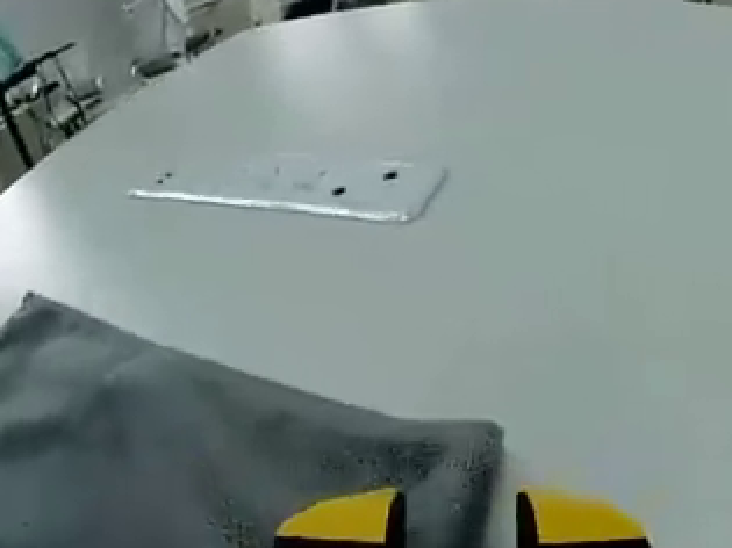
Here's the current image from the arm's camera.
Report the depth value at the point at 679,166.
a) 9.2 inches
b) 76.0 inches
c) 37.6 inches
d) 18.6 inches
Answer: a
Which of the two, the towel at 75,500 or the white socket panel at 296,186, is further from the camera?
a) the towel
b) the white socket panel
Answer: b
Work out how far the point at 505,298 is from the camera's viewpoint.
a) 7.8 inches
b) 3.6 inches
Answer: a
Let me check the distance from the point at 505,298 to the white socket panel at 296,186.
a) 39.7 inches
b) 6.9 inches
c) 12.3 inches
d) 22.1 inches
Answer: b
